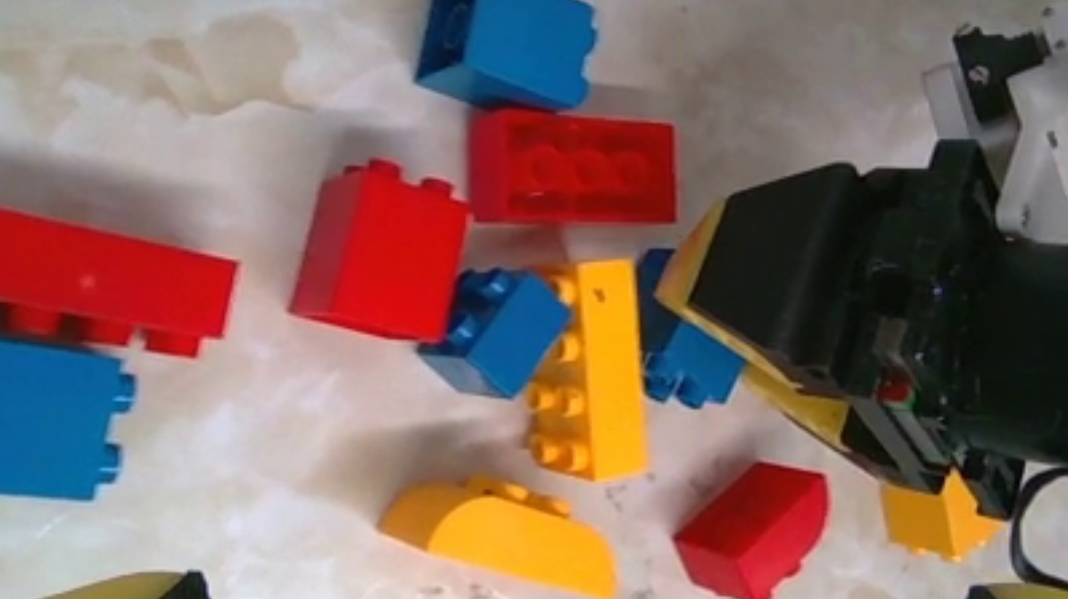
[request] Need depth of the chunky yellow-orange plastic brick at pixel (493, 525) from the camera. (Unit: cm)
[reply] 28.3
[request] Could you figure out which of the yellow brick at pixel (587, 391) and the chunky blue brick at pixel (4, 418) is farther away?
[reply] yellow brick
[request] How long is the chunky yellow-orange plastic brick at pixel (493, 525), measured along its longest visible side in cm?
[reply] 6.3
